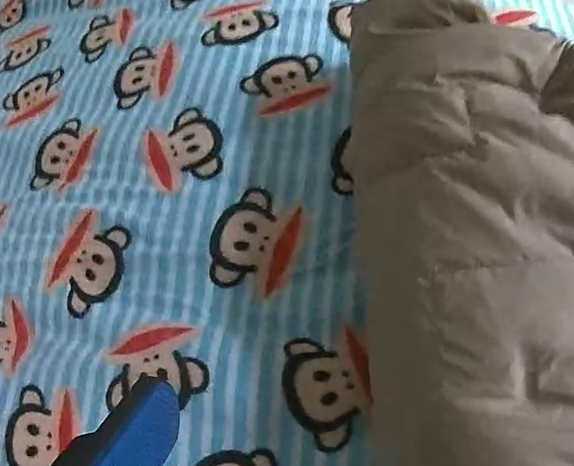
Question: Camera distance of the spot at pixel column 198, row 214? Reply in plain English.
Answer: Somewhere near 38.4 centimetres.

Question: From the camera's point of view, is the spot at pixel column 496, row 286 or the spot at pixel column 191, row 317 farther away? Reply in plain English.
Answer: The spot at pixel column 191, row 317 lies farther out.

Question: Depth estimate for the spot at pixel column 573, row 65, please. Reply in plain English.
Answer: About 26.5 centimetres.

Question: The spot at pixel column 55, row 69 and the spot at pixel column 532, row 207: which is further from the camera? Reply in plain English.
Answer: The spot at pixel column 55, row 69 is deeper.

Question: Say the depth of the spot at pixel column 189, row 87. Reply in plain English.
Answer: Depth: 44.9 centimetres.

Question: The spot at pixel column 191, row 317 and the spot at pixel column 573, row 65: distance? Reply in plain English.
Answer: roughly 30.5 centimetres

